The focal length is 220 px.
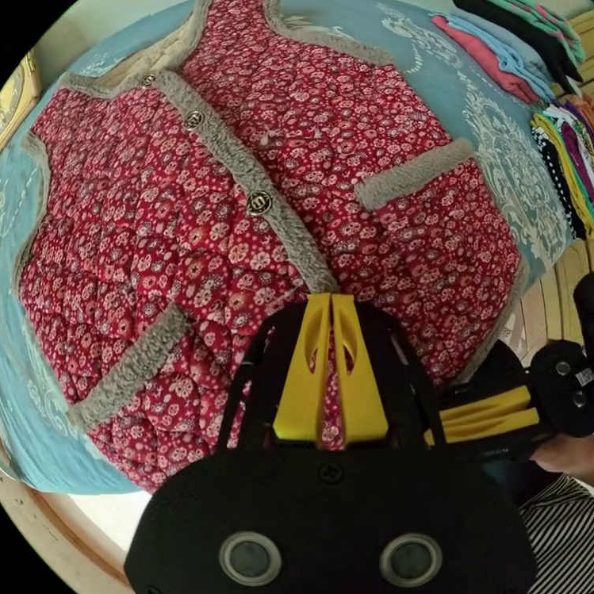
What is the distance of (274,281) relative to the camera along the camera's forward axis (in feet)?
0.632

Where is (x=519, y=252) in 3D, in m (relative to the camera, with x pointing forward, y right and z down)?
(0.203, 0.299, -0.066)

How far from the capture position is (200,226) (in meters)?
0.191

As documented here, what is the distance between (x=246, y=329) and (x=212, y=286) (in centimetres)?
4.7

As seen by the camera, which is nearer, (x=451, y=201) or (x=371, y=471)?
(x=371, y=471)

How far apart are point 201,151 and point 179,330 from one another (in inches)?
6.85

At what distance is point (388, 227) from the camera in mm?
206

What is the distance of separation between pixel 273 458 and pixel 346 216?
0.206 meters

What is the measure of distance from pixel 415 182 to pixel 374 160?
0.052 m

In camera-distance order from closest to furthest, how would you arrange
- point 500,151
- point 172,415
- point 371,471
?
point 371,471, point 172,415, point 500,151

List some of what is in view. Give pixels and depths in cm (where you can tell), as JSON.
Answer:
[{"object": "blue patterned bedspread", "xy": [495, 155], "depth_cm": 26.9}, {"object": "striped sleeve", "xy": [582, 544]}, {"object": "red printed jacket", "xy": [265, 179], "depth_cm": 19.6}]

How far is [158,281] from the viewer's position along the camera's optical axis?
0.620ft

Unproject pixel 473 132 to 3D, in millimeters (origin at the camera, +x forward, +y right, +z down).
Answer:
(266, 319, -323)

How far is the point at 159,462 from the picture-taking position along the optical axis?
168 millimetres

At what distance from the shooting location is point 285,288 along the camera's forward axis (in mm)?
192

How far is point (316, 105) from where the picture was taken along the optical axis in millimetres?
211

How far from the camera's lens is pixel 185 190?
0.195 meters

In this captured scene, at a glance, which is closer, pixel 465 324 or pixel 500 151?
pixel 465 324
